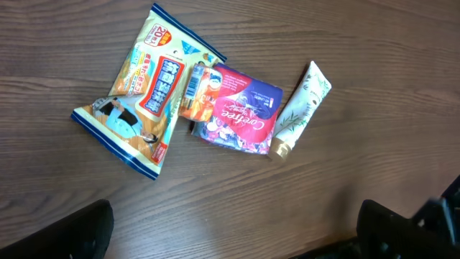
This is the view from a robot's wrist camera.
Reading the photo row by row from the bottom, which of the gold cap at (280, 148) or the tube at (313, 88) would you reach first?
the gold cap

Compared with the spot now at the image centre, does the snack bag at (130, 118) slip out of the picture later or earlier when the camera turns left?
later

